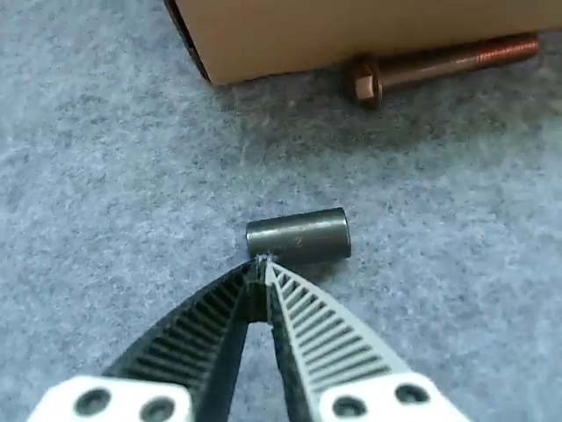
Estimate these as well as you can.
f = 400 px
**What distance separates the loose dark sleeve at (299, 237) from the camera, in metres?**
0.131

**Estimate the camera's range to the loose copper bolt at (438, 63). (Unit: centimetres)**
14.9

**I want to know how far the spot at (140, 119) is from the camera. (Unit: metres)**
0.163

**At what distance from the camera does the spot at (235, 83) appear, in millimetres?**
163

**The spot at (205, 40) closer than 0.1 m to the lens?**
No.

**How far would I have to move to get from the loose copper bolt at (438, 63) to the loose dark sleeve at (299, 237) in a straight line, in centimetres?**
8.5

